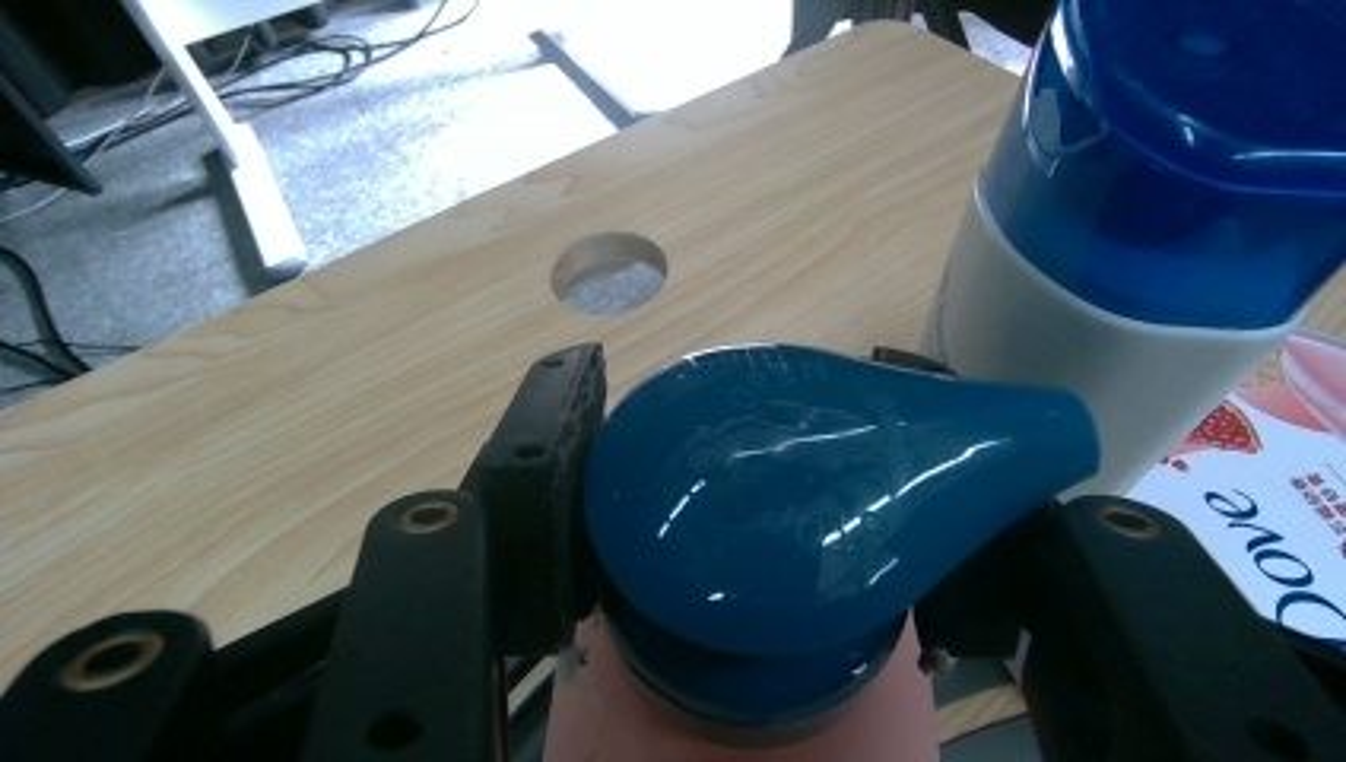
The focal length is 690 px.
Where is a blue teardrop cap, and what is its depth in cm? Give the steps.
Pixel: (804, 474)
Edge pixels: (585, 501), (1042, 501)
Size in pixels = 1042 − 585 = 457 px
Real size ≈ 5.0 cm
Depth = focal length × real size ÷ size in pixels = 690 × 5.0 ÷ 457 = 7.5 cm
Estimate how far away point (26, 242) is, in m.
1.311
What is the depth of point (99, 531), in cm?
23.6
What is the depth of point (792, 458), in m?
0.073
